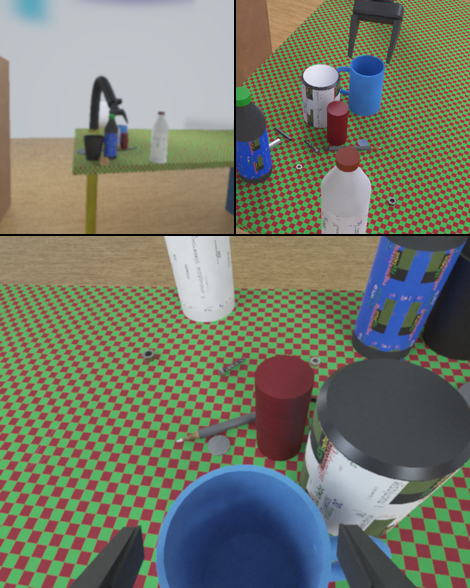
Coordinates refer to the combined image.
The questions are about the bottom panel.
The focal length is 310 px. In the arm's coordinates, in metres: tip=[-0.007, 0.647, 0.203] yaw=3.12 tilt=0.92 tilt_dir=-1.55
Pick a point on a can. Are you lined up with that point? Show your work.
Can: pixel (382, 443)
Spot straight below the gripper: (250, 585)
Gap right in the image ≈ 0.064 m
Gap up in the image ≈ 0.042 m
Image right, in the arm's axes = (cos(yaw), sin(yaw)) = (cos(3.12), sin(3.12)) = (-1.000, 0.022)
Image up, in the arm's axes = (-sin(yaw), cos(yaw)) = (-0.022, -1.000)
Move = gap right · image right + gap up · image up = 0.064 · (-1.000, 0.022) + 0.042 · (-0.022, -1.000) = (-0.065, -0.041) m
Goal = tip + move = (-0.007, 0.647) + (-0.065, -0.041) = (-0.072, 0.606) m
Distance to move = √((-0.065)² + (-0.041)²) = 0.077 m
Lined up (within 0.02 m)? 0.077 ≥ 0.02, so no
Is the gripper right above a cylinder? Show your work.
Cylinder: pixel (282, 405)
Spot straight below the gripper: (250, 585)
Gap right in the image ≈ 0.026 m
Gap up in the image ≈ 0.092 m
Image right, in the arm's axes = (cos(yaw), sin(yaw)) = (cos(3.12), sin(3.12)) = (-1.000, 0.022)
Image up, in the arm's axes = (-sin(yaw), cos(yaw)) = (-0.022, -1.000)
Move = gap right · image right + gap up · image up = 0.026 · (-1.000, 0.022) + 0.092 · (-0.022, -1.000) = (-0.028, -0.091) m
Goal = tip + move = (-0.007, 0.647) + (-0.028, -0.091) = (-0.035, 0.556) m
Distance to move = √((-0.028)² + (-0.091)²) = 0.095 m
Lined up (within 0.02 m)? 0.095 ≥ 0.02, so no
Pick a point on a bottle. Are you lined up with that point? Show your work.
Bottle: pixel (402, 292)
Spot straight below the gripper: (250, 585)
Gap right in the image ≈ 0.135 m
Gap up in the image ≈ 0.201 m
Image right, in the arm's axes = (cos(yaw), sin(yaw)) = (cos(3.12), sin(3.12)) = (-1.000, 0.022)
Image up, in the arm's axes = (-sin(yaw), cos(yaw)) = (-0.022, -1.000)
Move = gap right · image right + gap up · image up = 0.135 · (-1.000, 0.022) + 0.201 · (-0.022, -1.000) = (-0.139, -0.198) m
Goal = tip + move = (-0.007, 0.647) + (-0.139, -0.198) = (-0.146, 0.449) m
Distance to move = √((-0.139)² + (-0.198)²) = 0.242 m
Lined up (within 0.02 m)? 0.242 ≥ 0.02, so no
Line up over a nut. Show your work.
Nut: pixel (315, 360)
Spot straight below the gripper: (250, 585)
Gap right in the image ≈ 0.075 m
Gap up in the image ≈ 0.206 m
Image right, in the arm's axes = (cos(yaw), sin(yaw)) = (cos(3.12), sin(3.12)) = (-1.000, 0.022)
Image up, in the arm's axes = (-sin(yaw), cos(yaw)) = (-0.022, -1.000)
Move = gap right · image right + gap up · image up = 0.075 · (-1.000, 0.022) + 0.206 · (-0.022, -1.000) = (-0.080, -0.204) m
Goal = tip + move = (-0.007, 0.647) + (-0.080, -0.204) = (-0.087, 0.443) m
Distance to move = √((-0.080)² + (-0.204)²) = 0.219 m
Already lined up (within 0.02 m)? 0.219 ≥ 0.02, so no
